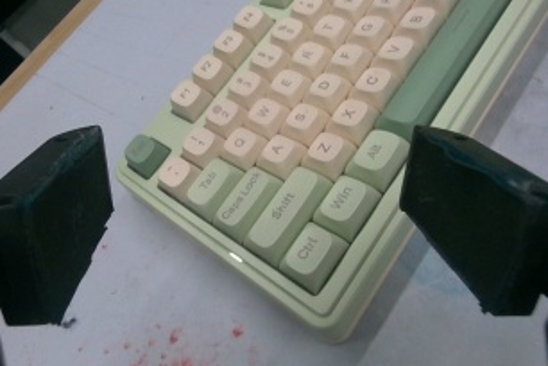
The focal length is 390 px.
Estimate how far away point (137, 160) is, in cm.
19.5
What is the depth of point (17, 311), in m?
0.07
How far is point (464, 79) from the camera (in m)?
0.16
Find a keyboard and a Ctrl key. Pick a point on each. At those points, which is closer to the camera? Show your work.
Keyboard: pixel (371, 45), depth ≈ 18.1 cm
Ctrl key: pixel (319, 248), depth ≈ 14.2 cm
Comparison: 14.2 < 18.1
Closer to the camera: Ctrl key
